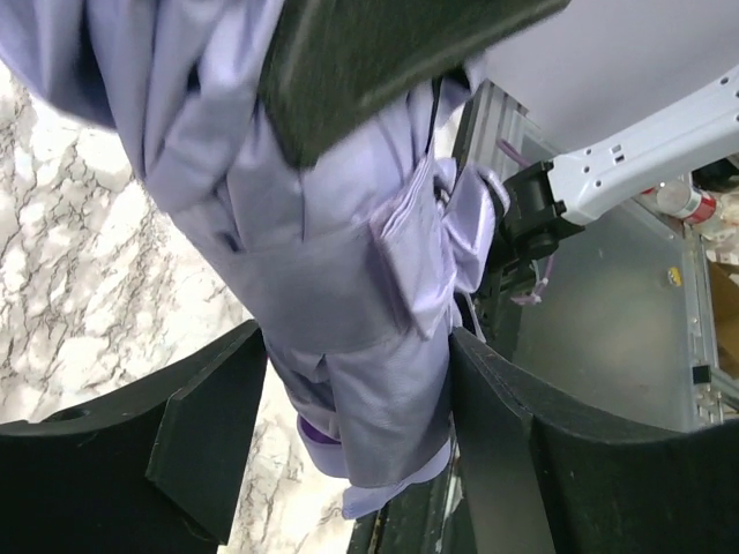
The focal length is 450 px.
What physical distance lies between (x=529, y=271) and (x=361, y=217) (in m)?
0.564

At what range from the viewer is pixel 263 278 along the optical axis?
0.093 meters

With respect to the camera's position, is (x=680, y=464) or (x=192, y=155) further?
(x=192, y=155)

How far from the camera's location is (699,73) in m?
0.614

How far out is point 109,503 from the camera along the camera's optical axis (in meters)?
0.063

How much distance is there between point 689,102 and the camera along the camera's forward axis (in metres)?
0.364

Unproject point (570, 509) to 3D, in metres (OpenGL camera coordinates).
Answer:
(0.027, -0.031, -0.060)

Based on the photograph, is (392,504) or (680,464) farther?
(392,504)

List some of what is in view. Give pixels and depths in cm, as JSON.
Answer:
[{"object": "fabric", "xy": [348, 290], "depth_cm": 9.5}]

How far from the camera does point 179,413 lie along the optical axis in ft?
0.271

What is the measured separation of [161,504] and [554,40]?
739 millimetres

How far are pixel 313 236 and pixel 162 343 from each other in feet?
1.088

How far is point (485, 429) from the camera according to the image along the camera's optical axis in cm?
9.9

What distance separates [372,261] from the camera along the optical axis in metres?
0.092

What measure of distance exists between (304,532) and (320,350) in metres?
0.332

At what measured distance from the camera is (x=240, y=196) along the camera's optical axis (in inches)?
3.02

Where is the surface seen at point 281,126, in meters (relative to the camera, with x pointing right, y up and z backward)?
(-0.013, 0.022, -0.065)

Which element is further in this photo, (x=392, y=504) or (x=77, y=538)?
(x=392, y=504)
